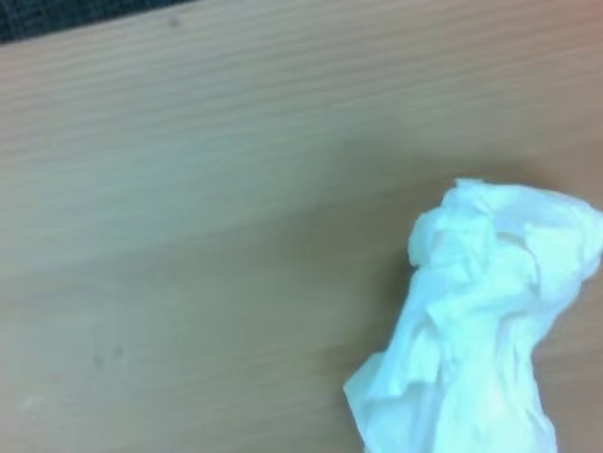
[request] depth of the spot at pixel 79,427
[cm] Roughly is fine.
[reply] 26 centimetres
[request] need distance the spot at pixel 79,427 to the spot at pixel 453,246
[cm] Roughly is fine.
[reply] 12 centimetres
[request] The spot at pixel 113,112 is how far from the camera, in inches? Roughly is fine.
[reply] 10 inches
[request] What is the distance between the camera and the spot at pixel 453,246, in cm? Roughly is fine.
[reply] 24 centimetres
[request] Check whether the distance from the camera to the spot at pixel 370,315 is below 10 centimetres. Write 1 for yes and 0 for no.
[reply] 0
